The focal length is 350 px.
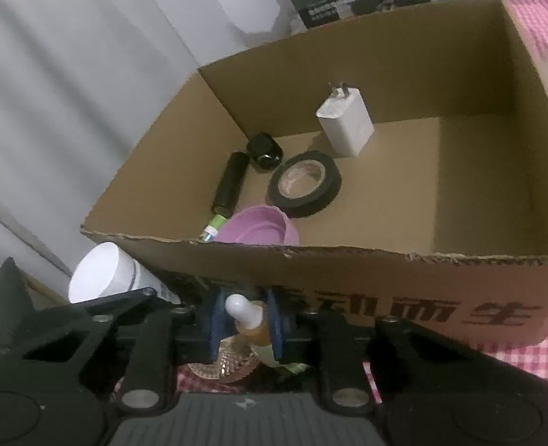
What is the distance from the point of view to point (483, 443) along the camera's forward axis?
0.044 metres

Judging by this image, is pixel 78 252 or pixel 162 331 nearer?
pixel 162 331

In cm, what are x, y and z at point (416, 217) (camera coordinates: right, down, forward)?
(10.4, -0.3, 25.1)

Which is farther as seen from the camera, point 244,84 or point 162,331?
point 244,84

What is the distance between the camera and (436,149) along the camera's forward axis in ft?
0.912

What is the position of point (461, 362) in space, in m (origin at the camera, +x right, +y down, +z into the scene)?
(0.041, 0.030, 0.067)

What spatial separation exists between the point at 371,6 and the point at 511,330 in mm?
1096

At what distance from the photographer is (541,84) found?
0.428 feet

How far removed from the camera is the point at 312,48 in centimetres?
29.2

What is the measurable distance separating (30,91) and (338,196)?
1.106 m

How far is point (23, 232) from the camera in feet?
2.948

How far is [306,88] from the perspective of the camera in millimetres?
330

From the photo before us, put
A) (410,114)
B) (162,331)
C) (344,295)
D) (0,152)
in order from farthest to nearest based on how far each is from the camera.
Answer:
(0,152) > (410,114) > (344,295) > (162,331)

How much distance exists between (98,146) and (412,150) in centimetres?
115.8

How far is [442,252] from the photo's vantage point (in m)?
0.223

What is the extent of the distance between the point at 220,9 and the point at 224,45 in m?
0.166

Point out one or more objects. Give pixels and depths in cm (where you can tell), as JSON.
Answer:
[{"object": "cardboard box", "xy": [394, 266], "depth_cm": 12.7}, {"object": "white charger", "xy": [345, 121], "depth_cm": 29.8}, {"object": "grey curtain", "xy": [8, 73], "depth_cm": 83.5}, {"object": "small dropper bottle", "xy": [247, 321], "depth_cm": 13.5}, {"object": "white cup", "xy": [105, 273], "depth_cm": 20.6}, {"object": "gold faceted lid", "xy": [223, 362]}]

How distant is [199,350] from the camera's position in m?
0.087
